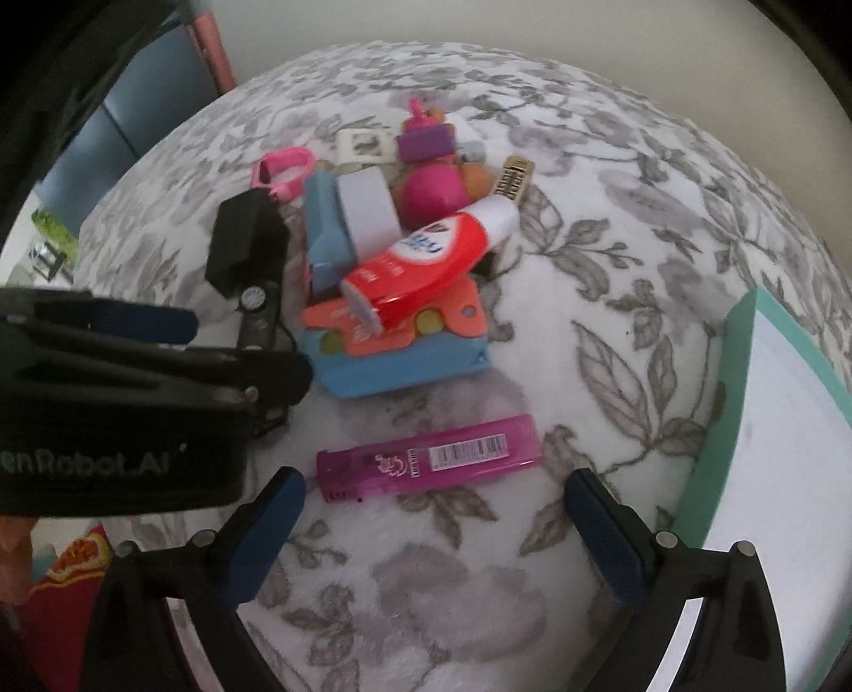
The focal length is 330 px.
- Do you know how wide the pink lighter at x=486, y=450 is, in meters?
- I'd say 0.019 meters.
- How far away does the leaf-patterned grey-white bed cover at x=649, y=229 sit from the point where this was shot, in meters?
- It's roughly 0.151 meters from the lens.
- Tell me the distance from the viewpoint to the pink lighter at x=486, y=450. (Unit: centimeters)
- It's about 10.8 centimeters away.
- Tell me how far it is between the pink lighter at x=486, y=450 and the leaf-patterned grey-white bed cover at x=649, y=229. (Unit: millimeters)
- Around 165 millimeters, point to point.
